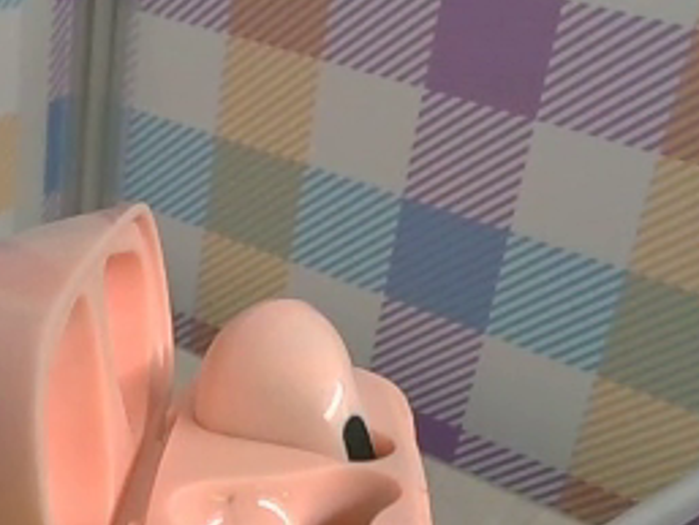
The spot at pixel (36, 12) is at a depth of 84.6 centimeters.
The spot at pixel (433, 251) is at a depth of 84.3 centimeters.
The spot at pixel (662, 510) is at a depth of 20.7 centimeters.
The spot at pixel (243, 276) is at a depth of 93.5 centimeters.
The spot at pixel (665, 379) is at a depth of 79.0 centimeters.
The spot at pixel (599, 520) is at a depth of 85.1 centimeters.
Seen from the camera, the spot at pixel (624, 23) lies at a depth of 72.5 centimeters.
